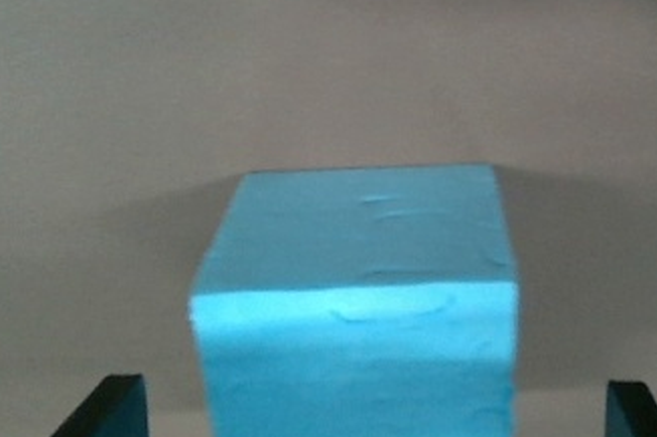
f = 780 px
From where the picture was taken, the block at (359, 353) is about fifteen centimetres away.
